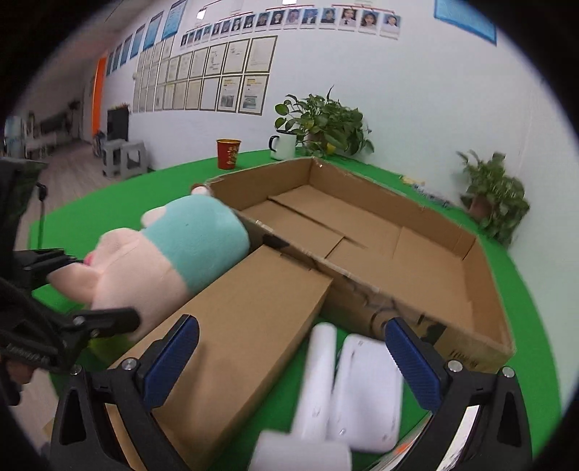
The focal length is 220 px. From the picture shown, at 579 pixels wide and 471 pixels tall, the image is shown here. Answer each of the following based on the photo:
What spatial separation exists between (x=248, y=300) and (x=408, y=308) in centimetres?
14.5

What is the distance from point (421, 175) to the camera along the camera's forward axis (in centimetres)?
98.6

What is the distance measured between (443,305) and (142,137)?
2992 millimetres

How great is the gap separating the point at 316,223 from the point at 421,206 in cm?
24.7

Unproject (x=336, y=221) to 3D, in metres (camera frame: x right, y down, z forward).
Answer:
(0.088, -0.059, 0.430)

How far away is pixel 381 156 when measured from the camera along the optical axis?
1.051 meters

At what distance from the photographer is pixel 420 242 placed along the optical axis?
437 millimetres

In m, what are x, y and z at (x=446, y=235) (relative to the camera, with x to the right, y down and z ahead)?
(0.352, -0.036, 0.420)

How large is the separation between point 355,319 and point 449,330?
0.337 feet

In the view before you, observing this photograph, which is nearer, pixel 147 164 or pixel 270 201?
pixel 270 201

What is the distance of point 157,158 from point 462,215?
264.9 centimetres

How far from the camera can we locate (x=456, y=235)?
0.405m

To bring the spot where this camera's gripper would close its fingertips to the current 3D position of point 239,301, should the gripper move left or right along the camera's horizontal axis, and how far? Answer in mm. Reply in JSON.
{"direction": "left", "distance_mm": 43}

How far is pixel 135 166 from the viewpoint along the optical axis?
2038mm

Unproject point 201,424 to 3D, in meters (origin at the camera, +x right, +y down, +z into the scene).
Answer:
(-0.052, 0.100, 0.092)

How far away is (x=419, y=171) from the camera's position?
3.210 ft

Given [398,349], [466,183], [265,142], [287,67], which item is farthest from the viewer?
[265,142]

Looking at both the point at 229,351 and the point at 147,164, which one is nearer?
the point at 229,351

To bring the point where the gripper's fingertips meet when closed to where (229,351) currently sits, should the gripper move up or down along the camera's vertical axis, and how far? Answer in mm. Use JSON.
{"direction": "down", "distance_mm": 32}

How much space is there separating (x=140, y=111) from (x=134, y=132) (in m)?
0.333

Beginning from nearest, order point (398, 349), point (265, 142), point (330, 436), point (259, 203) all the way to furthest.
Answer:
point (398, 349) < point (330, 436) < point (259, 203) < point (265, 142)

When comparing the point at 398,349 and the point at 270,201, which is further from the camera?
the point at 270,201

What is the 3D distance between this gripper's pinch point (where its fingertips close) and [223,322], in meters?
0.059

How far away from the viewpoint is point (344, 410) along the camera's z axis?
14.6 cm

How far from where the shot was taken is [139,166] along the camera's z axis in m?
2.041

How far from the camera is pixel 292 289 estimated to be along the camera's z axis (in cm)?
19.5

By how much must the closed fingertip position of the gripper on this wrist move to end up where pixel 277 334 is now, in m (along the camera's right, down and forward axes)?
(-0.011, 0.024, 0.027)
